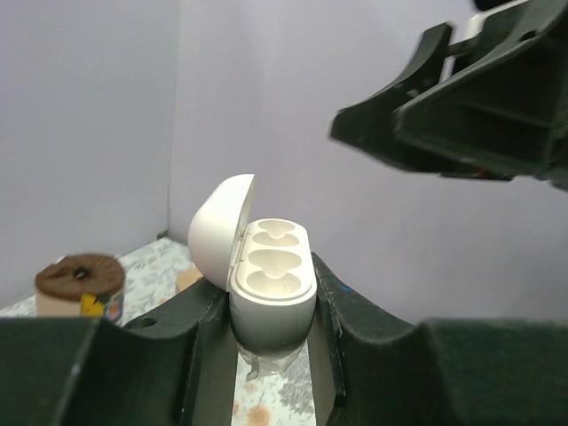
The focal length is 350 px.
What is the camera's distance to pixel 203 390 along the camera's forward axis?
67mm

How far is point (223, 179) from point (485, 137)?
720 millimetres

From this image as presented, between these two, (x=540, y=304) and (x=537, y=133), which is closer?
(x=537, y=133)

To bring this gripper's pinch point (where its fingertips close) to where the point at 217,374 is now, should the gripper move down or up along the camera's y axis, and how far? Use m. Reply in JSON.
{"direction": "down", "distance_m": 0.020}

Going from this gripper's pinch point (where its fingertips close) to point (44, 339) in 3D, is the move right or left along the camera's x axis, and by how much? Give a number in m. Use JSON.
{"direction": "left", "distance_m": 0.021}

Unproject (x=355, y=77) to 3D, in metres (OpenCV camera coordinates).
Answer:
(0.149, -0.262, 0.656)

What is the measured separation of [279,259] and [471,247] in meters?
0.652

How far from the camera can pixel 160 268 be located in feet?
2.548

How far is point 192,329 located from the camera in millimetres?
65

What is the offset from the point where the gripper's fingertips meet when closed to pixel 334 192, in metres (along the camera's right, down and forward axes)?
(0.122, -0.069, 0.585)

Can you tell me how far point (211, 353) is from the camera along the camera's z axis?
7.4 centimetres

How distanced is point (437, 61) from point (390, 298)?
23.73 inches

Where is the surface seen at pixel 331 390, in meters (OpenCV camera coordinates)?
(0.011, 0.037, 0.072)

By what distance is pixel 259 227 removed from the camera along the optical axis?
128mm

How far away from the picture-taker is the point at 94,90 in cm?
65.3

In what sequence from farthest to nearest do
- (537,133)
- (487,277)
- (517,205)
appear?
(487,277) → (517,205) → (537,133)

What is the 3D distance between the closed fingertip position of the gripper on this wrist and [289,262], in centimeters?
4.0

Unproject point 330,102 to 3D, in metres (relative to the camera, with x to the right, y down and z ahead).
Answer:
(0.106, -0.225, 0.688)

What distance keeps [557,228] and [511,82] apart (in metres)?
0.558

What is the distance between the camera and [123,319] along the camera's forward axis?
601 mm

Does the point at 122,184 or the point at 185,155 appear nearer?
the point at 122,184

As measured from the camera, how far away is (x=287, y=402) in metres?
0.494

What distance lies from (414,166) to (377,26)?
1.659 ft

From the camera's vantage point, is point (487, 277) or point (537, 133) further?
point (487, 277)

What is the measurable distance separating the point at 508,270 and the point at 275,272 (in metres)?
0.682

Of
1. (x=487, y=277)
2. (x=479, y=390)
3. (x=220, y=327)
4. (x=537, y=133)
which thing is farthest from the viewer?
(x=487, y=277)

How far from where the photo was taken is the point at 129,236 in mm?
840
